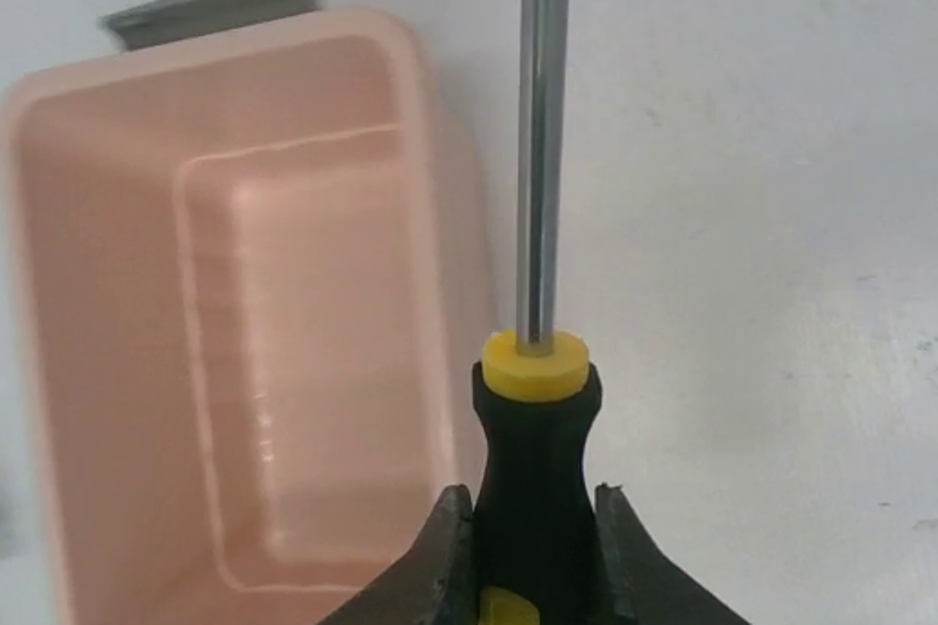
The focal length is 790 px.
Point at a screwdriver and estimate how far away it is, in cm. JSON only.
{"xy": [533, 375], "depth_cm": 12.0}
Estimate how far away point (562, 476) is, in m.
0.125
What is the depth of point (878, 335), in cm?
40.8
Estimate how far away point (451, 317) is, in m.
0.332
